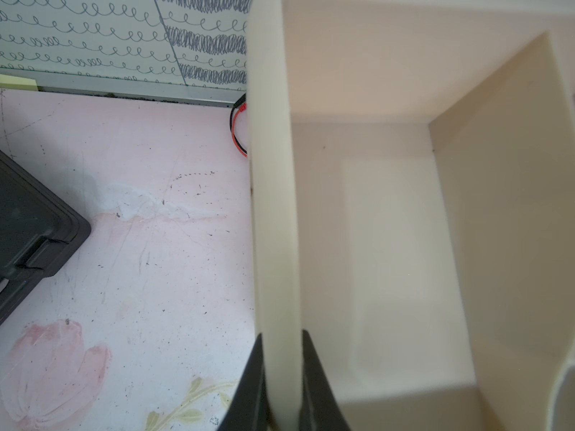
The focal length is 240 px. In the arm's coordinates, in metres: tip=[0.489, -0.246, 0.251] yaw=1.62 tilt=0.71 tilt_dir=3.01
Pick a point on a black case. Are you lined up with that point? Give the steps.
Black case: at (13, 232)
Going straight down, the gripper lands at: (283, 347)
Offset right in the picture ≈ -0.243 m
Offset up in the picture ≈ 0.064 m
Picture right, in the arm's axes = (cos(yaw), sin(yaw)) = (cos(1.62), sin(1.62)) = (-0.049, 0.999)
Picture up, in the arm's axes = (-sin(yaw), cos(yaw)) = (-0.999, -0.049)
Move = offset right × picture right + offset up × picture up = -0.243 × (-0.049, 0.999) + 0.064 × (-0.999, -0.049) = (-0.052, -0.246) m
Goal = tip + move = (0.489, -0.246) + (-0.052, -0.246) = (0.437, -0.492) m
Distance to move = √((-0.052)² + (-0.246)²) = 0.251 m
Lined up (within 0.02 m)? 0.251 ≥ 0.02, so no
